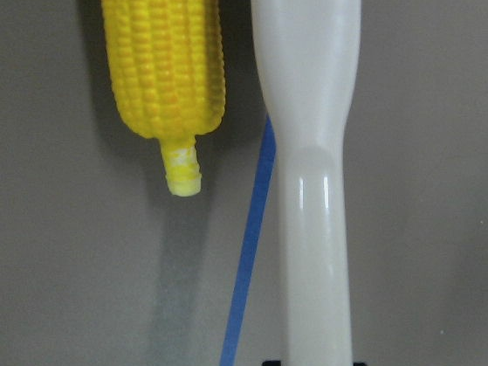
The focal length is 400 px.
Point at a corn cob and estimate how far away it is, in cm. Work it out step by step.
Pixel: (158, 0)
Edges: (112, 79), (223, 69)
Size in pixels = √((223 - 112)² + (79 - 69)²) = 111 px
True size ≈ 4.7 cm
Distance = focal length × true size / size in pixels = 400 × 4.7 / 111 = 16.9 cm
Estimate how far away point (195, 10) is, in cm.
16.6
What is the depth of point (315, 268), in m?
0.124
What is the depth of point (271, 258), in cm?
26.0
